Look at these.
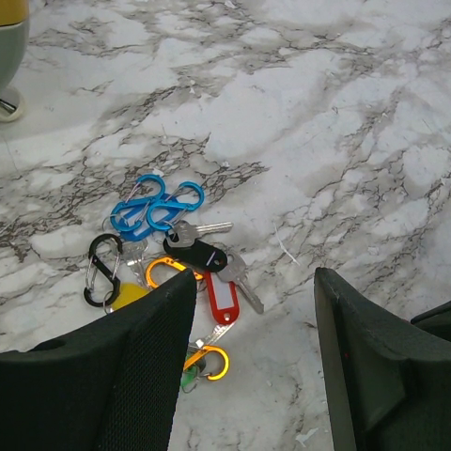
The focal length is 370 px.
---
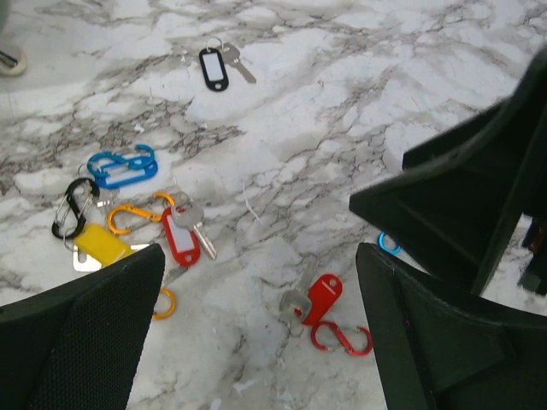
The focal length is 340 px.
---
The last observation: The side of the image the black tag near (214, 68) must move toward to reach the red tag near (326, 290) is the right.
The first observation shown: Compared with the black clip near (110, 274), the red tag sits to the right in the photo.
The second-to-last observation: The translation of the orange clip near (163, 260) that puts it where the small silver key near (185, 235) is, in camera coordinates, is 0.5 in to the right, 0.7 in up and 0.5 in forward.
